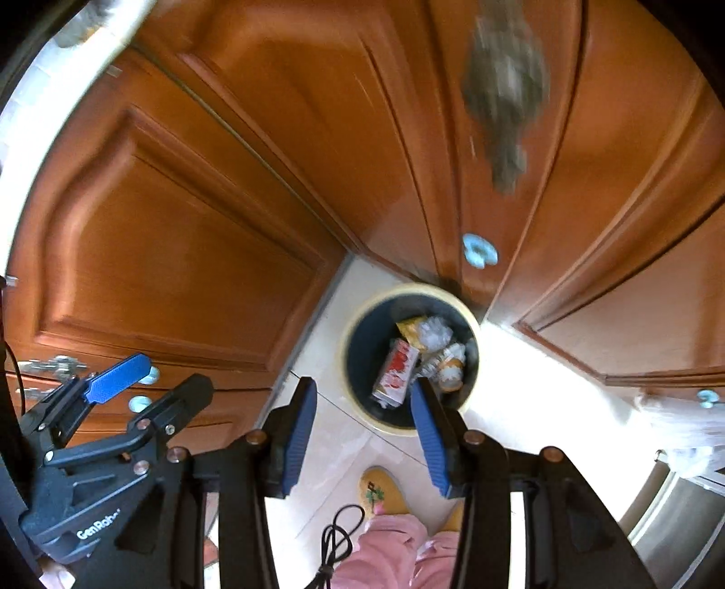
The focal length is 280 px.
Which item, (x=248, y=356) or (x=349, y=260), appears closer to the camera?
(x=248, y=356)

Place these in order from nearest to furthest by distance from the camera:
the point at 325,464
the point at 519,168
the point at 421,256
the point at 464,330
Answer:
the point at 519,168 < the point at 421,256 < the point at 464,330 < the point at 325,464

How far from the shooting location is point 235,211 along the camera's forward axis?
36.1cm

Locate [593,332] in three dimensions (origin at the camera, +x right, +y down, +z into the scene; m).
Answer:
(0.294, 0.027, 0.265)

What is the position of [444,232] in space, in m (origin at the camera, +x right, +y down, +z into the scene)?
(0.081, -0.079, 0.262)

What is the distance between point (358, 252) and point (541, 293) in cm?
47.6

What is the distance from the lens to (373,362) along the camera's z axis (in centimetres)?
54.8

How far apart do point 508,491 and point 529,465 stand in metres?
0.02

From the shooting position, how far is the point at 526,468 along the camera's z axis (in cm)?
6.3

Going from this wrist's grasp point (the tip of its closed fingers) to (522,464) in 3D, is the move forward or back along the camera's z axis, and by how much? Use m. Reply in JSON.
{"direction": "back", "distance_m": 0.064}

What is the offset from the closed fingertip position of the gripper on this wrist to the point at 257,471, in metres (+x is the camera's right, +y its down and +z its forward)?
(-0.031, 0.009, -0.065)

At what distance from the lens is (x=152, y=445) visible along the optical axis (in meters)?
0.07

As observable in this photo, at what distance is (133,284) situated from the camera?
26.4 centimetres

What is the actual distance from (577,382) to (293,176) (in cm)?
68.0

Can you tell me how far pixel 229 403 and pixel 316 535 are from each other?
0.47 meters

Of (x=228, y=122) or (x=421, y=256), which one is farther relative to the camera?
(x=421, y=256)

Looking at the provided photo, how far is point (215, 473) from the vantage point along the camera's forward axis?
0.06 m

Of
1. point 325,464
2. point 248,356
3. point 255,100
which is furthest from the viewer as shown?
point 325,464

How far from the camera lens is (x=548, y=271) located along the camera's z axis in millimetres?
208

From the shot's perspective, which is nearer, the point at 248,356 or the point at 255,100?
the point at 255,100

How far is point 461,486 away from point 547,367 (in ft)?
1.90

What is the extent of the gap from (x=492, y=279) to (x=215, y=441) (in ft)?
2.18

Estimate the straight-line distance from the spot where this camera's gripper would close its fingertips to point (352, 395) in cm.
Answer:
31.4

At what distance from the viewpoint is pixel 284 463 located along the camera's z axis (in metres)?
0.07

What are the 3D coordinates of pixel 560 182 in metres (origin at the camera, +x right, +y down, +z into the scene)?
(0.104, -0.069, 0.108)

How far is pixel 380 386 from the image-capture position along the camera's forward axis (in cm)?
45.9

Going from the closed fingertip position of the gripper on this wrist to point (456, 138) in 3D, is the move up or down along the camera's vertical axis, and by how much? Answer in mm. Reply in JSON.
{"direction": "up", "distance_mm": 133}
